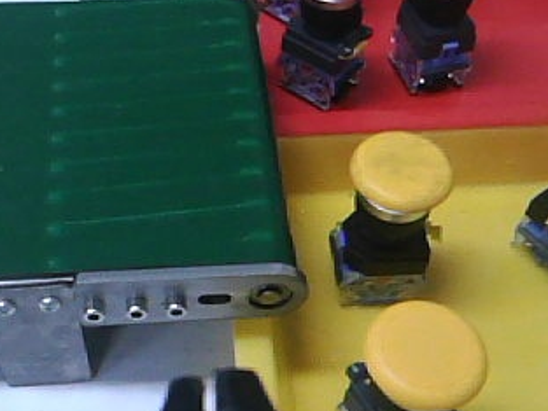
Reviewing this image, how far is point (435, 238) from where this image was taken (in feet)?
1.17

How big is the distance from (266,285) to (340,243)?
0.07 m

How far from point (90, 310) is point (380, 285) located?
126 mm

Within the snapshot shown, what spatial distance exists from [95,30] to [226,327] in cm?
14.1

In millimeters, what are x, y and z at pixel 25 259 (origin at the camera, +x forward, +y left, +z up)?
(292, 86, -19)

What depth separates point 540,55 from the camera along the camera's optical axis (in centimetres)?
48.1

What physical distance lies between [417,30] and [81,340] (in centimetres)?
22.8

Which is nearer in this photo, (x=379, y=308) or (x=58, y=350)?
(x=58, y=350)

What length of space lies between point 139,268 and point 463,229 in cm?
17.2

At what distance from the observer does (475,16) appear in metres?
0.50

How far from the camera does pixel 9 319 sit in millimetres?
298

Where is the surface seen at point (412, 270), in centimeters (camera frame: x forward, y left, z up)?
(35.0, -5.6, -2.6)

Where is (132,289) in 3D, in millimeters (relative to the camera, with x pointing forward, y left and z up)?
(291, 49, -29)

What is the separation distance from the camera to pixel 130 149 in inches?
12.91

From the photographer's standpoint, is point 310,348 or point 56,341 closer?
point 56,341

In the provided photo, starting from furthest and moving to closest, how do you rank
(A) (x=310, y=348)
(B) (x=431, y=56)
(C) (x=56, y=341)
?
(B) (x=431, y=56) > (A) (x=310, y=348) > (C) (x=56, y=341)

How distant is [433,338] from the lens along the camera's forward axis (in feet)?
0.90

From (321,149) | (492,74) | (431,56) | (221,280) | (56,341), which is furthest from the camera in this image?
(492,74)

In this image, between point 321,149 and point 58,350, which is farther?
point 321,149

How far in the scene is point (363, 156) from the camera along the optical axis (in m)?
0.32

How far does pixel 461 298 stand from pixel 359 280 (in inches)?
2.04

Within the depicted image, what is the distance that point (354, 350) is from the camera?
35.8 cm

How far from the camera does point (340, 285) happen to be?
1.184ft
